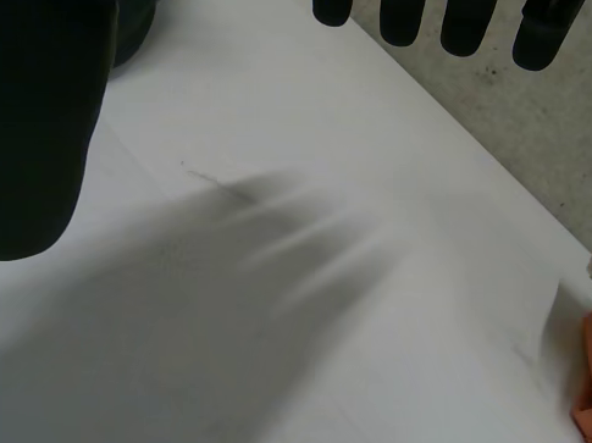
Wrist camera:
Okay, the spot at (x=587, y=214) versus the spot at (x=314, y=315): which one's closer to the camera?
the spot at (x=314, y=315)
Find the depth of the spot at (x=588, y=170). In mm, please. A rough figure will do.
591 mm
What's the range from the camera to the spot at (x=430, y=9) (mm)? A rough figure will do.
642 mm
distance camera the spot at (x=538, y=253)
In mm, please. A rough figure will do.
465 mm
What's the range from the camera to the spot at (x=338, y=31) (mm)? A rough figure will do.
592 mm
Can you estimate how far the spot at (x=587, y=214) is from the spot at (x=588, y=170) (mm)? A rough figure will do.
57 mm
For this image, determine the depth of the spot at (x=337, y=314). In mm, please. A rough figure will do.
225 mm
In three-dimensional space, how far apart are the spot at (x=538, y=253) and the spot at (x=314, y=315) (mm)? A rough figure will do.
340 mm
